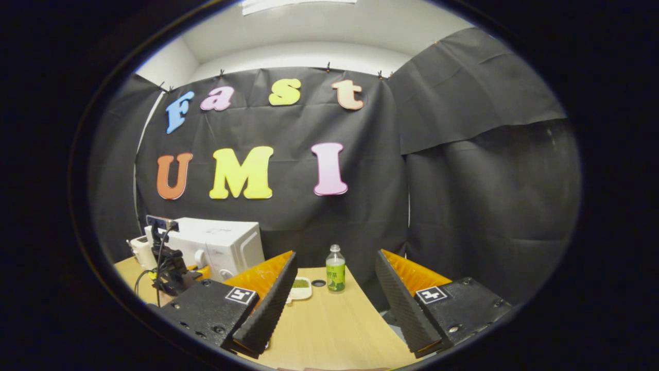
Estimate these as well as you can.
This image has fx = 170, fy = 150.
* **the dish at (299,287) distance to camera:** 48.3 cm
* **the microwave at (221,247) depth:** 33.8 cm
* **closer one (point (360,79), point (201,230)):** point (201,230)
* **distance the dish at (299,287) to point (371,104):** 114.4 cm
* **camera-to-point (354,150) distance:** 85.3 cm
